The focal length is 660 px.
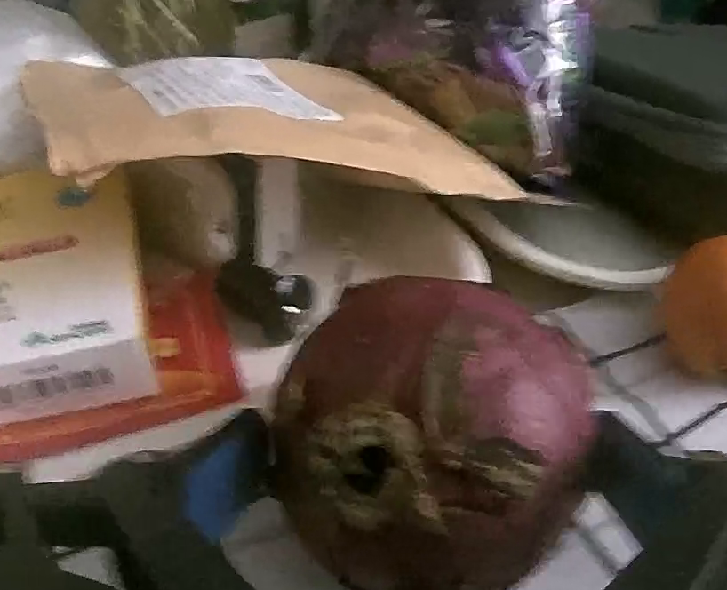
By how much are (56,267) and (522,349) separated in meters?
0.15

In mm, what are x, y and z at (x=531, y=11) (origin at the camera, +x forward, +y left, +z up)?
(243, -66, 115)

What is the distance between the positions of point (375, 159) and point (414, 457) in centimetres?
9.5

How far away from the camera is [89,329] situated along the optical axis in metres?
0.18

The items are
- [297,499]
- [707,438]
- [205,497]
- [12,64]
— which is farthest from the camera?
[12,64]

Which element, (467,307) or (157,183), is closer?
(467,307)

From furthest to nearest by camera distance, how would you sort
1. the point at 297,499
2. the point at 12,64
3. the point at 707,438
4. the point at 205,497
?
the point at 12,64
the point at 707,438
the point at 297,499
the point at 205,497

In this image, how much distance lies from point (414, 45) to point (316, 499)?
202mm

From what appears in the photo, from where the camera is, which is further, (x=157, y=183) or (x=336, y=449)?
(x=157, y=183)

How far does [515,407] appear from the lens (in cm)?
11.9

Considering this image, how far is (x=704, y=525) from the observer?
0.07m

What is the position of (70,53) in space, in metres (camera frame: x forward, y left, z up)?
(0.248, 0.126, 0.100)

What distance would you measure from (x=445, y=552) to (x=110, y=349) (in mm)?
115

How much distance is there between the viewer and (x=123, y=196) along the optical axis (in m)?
0.23

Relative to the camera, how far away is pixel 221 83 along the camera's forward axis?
0.677 feet

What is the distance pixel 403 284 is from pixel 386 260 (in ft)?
0.36

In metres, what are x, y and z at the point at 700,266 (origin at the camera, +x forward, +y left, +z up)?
(0.200, -0.112, 0.009)

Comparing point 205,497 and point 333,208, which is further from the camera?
point 333,208

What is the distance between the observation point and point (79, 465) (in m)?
0.17

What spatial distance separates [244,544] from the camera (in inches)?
6.54

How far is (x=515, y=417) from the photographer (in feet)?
0.39

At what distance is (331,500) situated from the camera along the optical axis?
122 millimetres

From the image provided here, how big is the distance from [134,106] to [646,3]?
37.0 centimetres
